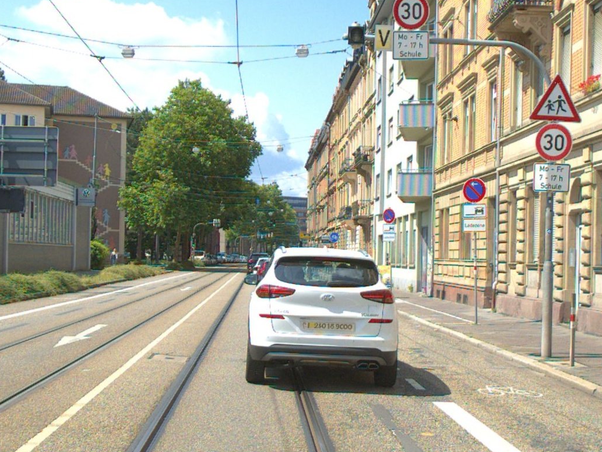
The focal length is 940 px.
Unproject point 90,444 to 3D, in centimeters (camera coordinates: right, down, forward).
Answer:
(-170, 168, 754)

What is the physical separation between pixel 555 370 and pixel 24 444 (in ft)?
28.3

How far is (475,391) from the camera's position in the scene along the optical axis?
11.6 meters

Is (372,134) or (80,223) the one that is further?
(80,223)

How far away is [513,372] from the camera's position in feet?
45.4

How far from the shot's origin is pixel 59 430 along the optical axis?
26.6 feet

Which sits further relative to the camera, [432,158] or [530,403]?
[432,158]

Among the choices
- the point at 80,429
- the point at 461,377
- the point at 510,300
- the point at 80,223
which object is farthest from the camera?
the point at 80,223

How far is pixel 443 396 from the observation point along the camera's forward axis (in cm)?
1123

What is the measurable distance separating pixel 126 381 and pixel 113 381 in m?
0.16

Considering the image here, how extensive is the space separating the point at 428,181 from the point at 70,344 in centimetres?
2549

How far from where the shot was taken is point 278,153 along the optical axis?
66.9 m

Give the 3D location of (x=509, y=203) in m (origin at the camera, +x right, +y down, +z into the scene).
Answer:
(6.08, -0.63, 27.55)

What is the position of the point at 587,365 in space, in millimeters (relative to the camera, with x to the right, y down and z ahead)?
(4353, 2021, 14287)

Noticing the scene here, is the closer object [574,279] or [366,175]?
[574,279]

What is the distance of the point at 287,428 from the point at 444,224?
95.0 ft

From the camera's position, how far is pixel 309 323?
34.2 feet

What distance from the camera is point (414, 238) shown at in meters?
45.3

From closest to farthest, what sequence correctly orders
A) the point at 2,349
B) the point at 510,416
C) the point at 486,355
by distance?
1. the point at 510,416
2. the point at 2,349
3. the point at 486,355

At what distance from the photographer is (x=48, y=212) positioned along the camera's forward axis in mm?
57571

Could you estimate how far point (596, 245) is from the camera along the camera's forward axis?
20.6 metres

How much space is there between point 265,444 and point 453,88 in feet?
97.1

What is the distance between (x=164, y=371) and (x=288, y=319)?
267 centimetres
